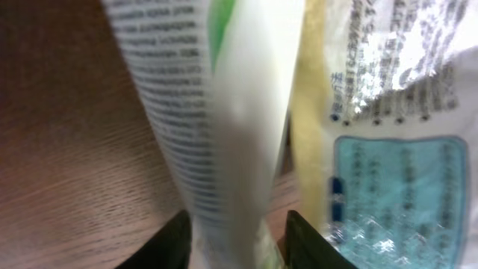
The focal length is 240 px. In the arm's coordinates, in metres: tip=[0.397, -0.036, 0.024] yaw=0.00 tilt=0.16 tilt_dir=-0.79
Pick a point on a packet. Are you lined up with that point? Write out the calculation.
Packet: pixel (385, 110)
Going straight down, the gripper lands at: (232, 195)
Gap right in the picture ~ 0.059 m
Gap up in the picture ~ 0.039 m
Picture right, in the arm's axes = (cos(yaw), sin(yaw)) = (cos(0.00), sin(0.00)) = (1.000, 0.000)
Picture up, in the arm's axes = (-sin(yaw), cos(yaw)) = (0.000, 1.000)
Move = gap right * picture right + gap up * picture up = 0.059 * (1.000, 0.000) + 0.039 * (0.000, 1.000) = (0.059, 0.039) m
New position = tip + move = (0.397, -0.036) + (0.059, 0.039) = (0.456, 0.003) m
Length of the move = sqrt(0.059**2 + 0.039**2) = 0.071 m
Lined up (within 0.02 m)? 0.071 >= 0.02, so no
